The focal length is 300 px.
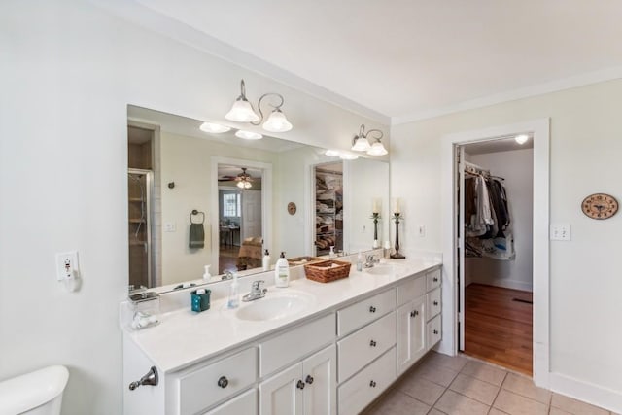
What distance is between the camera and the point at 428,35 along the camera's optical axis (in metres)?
1.60

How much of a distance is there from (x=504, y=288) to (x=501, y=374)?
2679 mm

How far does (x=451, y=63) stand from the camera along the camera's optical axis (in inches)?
75.3

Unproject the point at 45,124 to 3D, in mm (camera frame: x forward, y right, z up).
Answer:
(1165, -1026, 319)

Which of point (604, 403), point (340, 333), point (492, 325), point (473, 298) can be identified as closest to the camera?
point (340, 333)

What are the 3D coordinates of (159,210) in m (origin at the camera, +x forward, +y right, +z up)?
(1.55, -0.77, -0.01)

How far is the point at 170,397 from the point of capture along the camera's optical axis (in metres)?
1.02

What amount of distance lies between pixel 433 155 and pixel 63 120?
2632mm

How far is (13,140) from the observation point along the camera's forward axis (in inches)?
43.4

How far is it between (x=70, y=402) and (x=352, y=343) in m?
1.31

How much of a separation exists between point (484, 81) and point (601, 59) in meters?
0.63

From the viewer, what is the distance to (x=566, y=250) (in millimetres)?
2148

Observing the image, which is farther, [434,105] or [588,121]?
[434,105]

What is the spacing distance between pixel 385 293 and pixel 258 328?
40.4 inches

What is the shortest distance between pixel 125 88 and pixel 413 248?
2557 mm

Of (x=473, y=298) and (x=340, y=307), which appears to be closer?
(x=340, y=307)

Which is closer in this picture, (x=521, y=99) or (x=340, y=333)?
(x=340, y=333)

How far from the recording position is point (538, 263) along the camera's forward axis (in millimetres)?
2244

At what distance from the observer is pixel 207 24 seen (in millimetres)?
1510

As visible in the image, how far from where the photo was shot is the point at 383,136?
296 cm

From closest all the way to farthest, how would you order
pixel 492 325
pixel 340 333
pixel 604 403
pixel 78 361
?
pixel 78 361 < pixel 340 333 < pixel 604 403 < pixel 492 325

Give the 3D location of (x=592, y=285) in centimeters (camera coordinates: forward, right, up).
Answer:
(206, 192, -53)

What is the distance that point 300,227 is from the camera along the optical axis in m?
2.29
